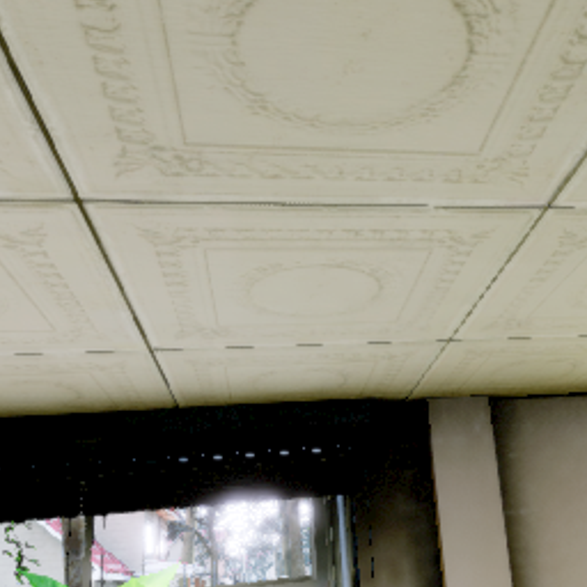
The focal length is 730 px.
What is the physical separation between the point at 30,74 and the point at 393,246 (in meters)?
0.89

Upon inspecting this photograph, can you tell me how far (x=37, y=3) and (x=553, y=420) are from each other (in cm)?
300

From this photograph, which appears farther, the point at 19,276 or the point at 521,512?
the point at 521,512

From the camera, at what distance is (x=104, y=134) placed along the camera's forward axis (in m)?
1.39

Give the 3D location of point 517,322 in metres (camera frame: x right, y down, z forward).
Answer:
(0.77, 0.10, 2.40)

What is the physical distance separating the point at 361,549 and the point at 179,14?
8.60 ft

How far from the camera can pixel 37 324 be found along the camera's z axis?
227cm

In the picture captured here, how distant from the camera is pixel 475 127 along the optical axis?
53.0 inches

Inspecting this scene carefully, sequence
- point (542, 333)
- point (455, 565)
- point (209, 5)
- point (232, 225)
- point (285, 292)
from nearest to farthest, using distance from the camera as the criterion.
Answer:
1. point (209, 5)
2. point (232, 225)
3. point (285, 292)
4. point (542, 333)
5. point (455, 565)

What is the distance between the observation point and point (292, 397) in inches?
127

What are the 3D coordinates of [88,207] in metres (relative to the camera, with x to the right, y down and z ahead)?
(-0.39, -0.17, 1.63)

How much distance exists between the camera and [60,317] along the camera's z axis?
222 cm

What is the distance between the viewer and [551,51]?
3.77 ft

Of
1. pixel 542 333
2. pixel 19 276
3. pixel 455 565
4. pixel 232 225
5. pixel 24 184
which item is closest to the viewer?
pixel 24 184

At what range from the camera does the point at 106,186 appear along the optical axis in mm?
1554

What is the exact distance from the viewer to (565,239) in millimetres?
1803

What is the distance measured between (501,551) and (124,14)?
2.79m

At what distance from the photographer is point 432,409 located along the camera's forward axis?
3.36 m

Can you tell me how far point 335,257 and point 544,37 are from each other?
0.87 meters

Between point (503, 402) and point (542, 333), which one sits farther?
point (503, 402)

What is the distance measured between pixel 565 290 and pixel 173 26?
1.46 meters

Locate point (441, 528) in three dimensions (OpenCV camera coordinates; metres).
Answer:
(0.67, 1.06, 3.16)
